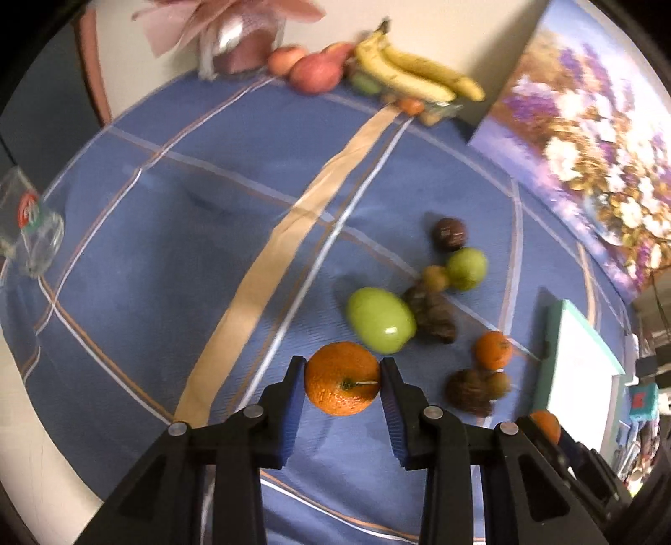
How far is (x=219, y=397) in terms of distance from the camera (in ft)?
0.550

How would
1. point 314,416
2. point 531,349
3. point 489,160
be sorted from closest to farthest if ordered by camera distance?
point 314,416
point 531,349
point 489,160

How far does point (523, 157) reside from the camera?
0.962 feet

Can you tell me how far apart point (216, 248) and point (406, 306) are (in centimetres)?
16.5

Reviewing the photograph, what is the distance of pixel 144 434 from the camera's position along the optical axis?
0.141 m

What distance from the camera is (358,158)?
0.261 meters

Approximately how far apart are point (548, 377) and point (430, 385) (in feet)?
0.467

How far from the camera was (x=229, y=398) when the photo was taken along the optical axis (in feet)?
0.556

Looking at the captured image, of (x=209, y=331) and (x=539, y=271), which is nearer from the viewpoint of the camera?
(x=209, y=331)

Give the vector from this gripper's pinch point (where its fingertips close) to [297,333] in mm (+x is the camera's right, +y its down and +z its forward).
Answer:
(-32, -5, 64)

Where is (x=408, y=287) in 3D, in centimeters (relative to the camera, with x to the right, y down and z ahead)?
(6.2, -0.6, 22.3)

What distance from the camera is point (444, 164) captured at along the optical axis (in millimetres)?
289

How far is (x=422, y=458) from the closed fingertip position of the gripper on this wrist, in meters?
0.075

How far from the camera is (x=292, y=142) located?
25.3 cm

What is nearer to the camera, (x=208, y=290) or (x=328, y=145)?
(x=208, y=290)

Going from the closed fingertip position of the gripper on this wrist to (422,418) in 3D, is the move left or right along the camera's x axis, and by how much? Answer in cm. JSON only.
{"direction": "right", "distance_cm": 2.7}

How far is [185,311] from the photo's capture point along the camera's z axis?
0.595ft

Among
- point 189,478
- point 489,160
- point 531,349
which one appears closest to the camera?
point 189,478

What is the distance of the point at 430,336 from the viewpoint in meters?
0.195

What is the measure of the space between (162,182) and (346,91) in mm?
305

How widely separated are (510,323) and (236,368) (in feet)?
0.896

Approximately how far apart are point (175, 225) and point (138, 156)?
0.494 ft

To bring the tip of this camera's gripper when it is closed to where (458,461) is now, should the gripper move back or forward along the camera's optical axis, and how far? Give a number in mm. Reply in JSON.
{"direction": "back", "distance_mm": 78}

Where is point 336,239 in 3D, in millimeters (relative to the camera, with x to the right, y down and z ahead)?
(-2, -49, 224)

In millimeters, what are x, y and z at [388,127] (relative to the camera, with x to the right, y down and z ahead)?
(67, -228, 294)

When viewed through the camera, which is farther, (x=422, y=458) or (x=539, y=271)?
(x=539, y=271)

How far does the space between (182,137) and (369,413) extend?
14.54 inches
